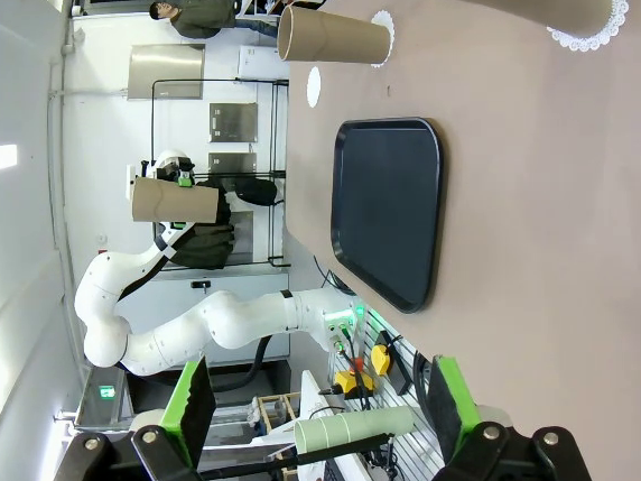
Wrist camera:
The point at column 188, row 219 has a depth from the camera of 0.73 metres.
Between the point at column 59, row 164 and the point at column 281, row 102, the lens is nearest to the point at column 59, row 164.
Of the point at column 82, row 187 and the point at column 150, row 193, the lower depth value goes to the point at column 150, row 193.
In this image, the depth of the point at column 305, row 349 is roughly 4.12 metres.
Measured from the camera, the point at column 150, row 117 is 3.90 metres away.
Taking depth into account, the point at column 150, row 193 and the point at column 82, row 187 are 3.87 metres apart.
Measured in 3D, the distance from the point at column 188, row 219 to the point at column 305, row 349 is 3.59 metres.
